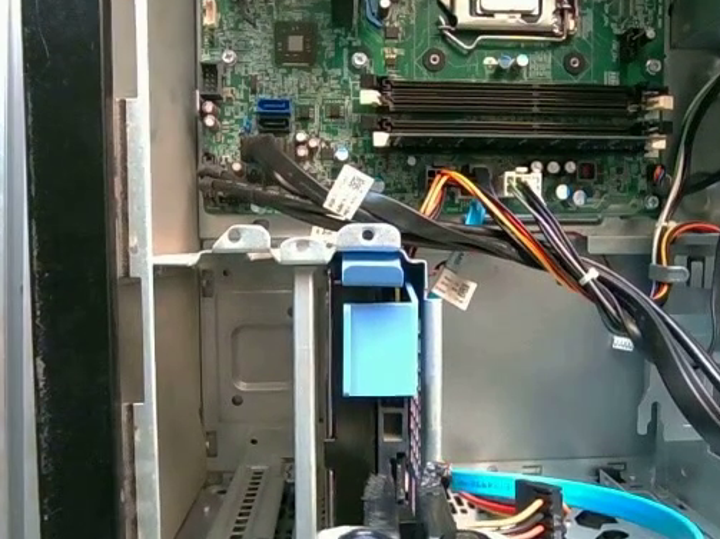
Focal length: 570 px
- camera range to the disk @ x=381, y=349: 156 mm.
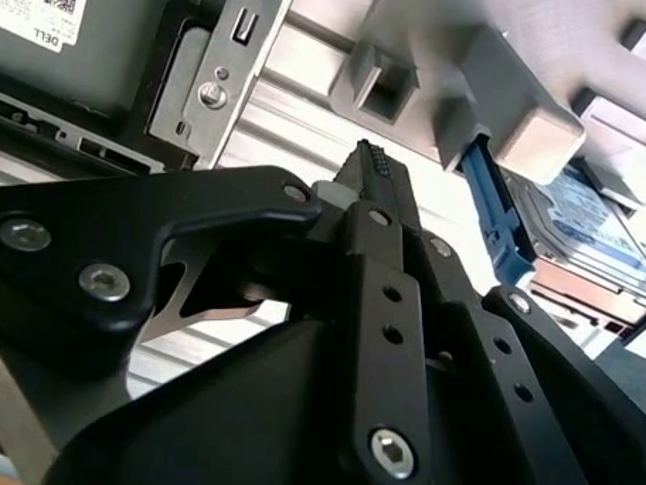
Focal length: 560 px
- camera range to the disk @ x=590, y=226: 291 mm.
